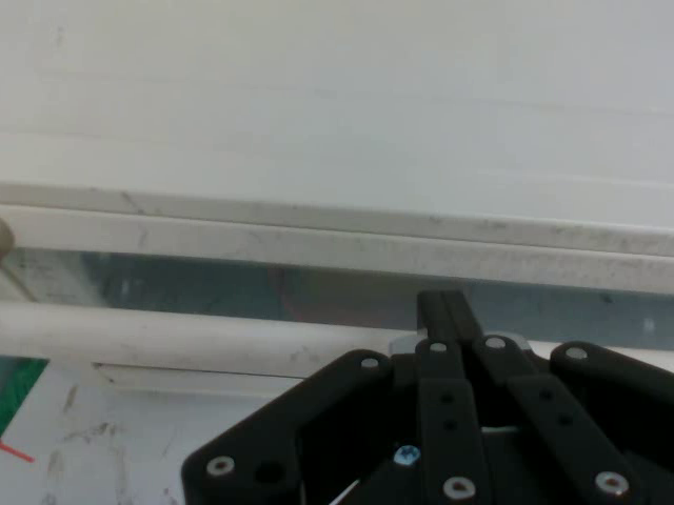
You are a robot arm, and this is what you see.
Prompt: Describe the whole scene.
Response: A black gripper fastened with metal screws reaches up from the bottom of the view toward a white, horizontal structure with a long gap running across it. A broad white panel fills the upper part, and a pale rail runs along the lower side of the gap. In the lower left is a scuffed white surface with a patch of green and a short red line.

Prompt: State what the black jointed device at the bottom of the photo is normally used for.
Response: Gripping and moving objects

Prompt: Find the distance between point column 380, row 121 and the camera. (Unit: centimetres)
Response: 24.9 centimetres.

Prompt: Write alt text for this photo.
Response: A black robotic gripper in front of a scuffed white panel and rail with a gap between them.

Prompt: Say how far the point at column 159, row 335 is from point column 553, row 113. (Unit: centimetres)
Response: 17.2 centimetres.

